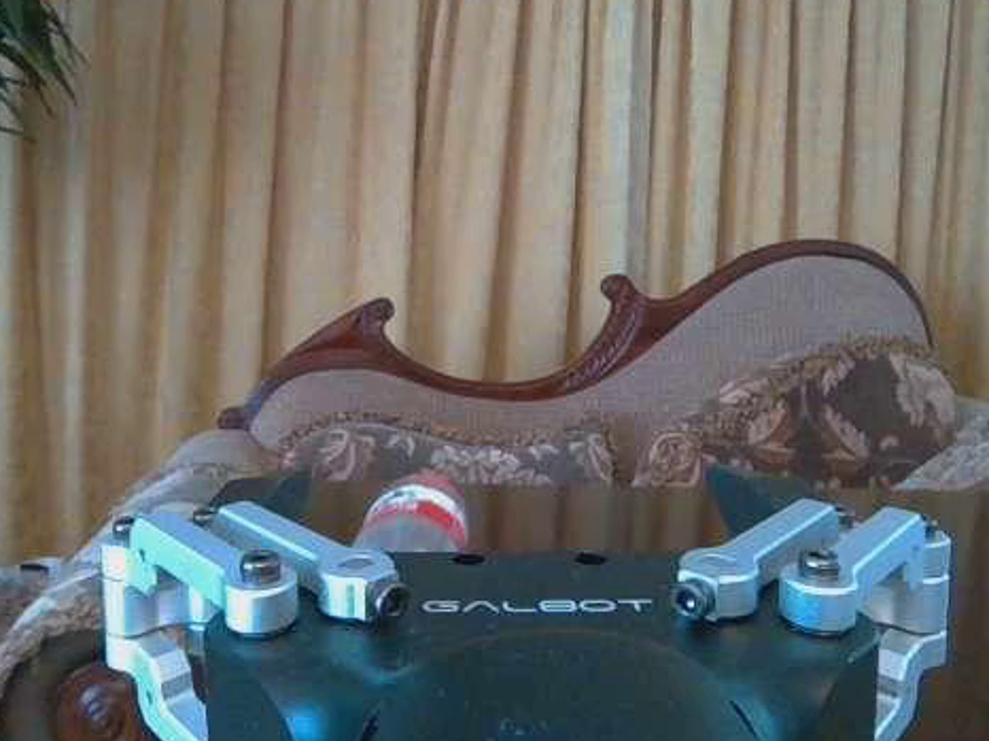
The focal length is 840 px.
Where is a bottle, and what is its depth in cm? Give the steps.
Position in the image: (414, 514)
Edges: (368, 511), (465, 511)
Size in pixels = 465 - 368 = 97 px
Real size ≈ 6.0 cm
Depth = focal length * real size / size in pixels = 840 * 6.0 / 97 = 52.0 cm
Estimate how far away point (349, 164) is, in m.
2.427
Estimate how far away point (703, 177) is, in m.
2.538
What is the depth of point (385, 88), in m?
2.391
